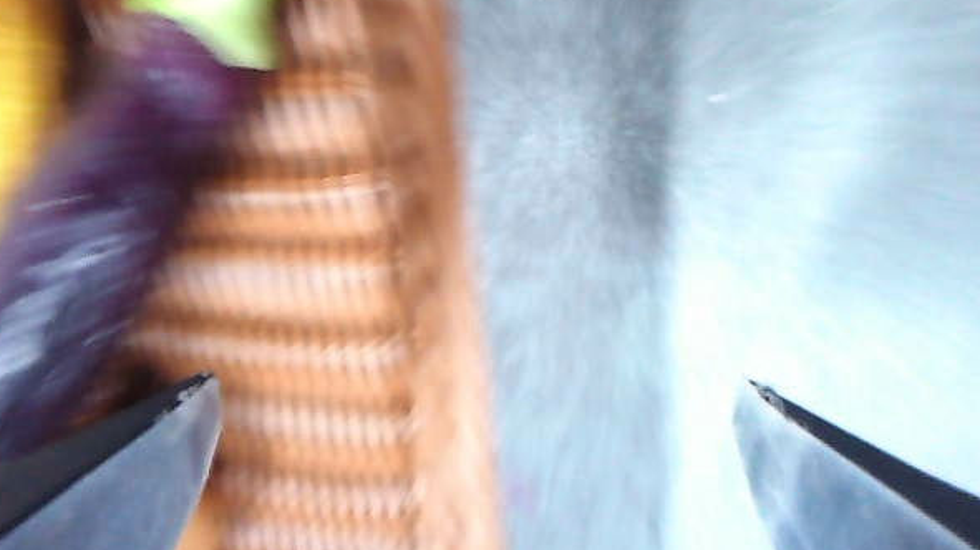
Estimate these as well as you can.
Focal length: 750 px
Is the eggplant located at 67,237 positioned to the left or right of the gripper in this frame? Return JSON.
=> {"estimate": "left"}
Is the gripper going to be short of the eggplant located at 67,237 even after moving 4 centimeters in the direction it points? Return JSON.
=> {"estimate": false}
